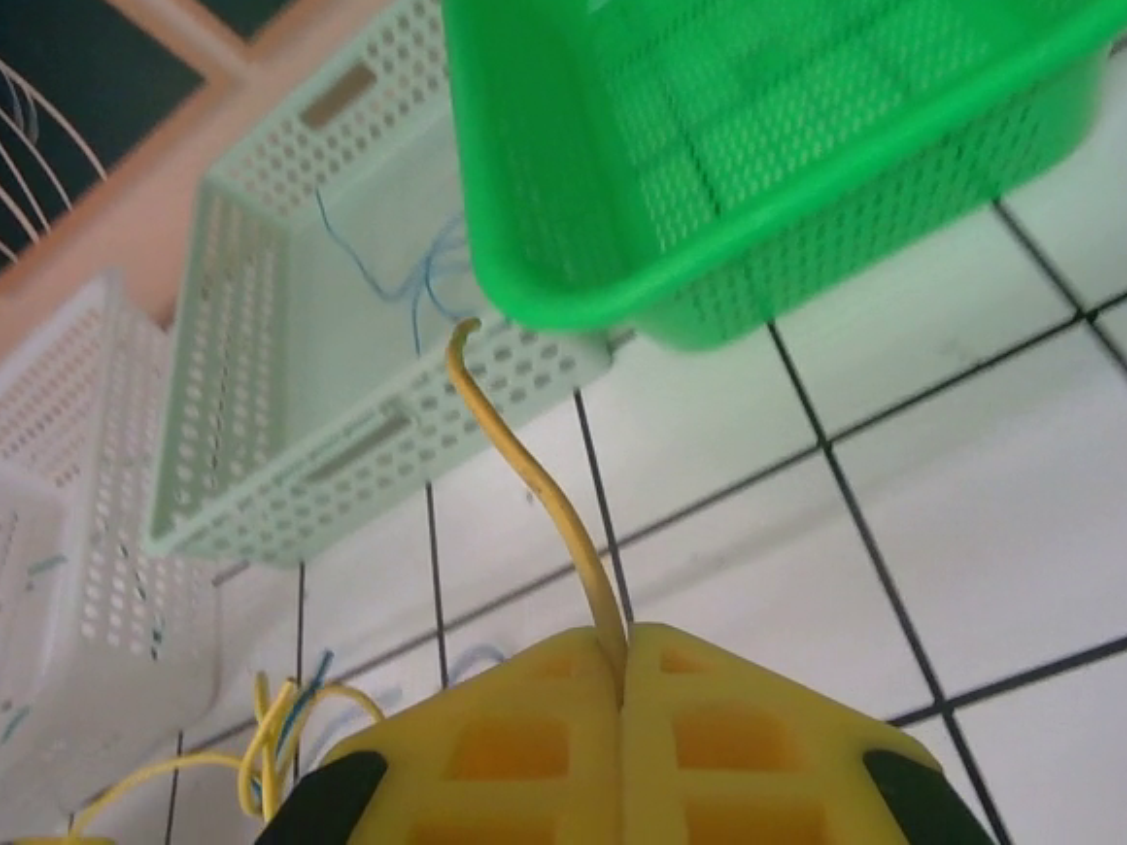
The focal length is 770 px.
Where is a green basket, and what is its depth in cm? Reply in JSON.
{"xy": [760, 146], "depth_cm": 38.1}
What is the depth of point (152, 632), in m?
0.401
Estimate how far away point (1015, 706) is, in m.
0.228
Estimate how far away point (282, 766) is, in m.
0.375
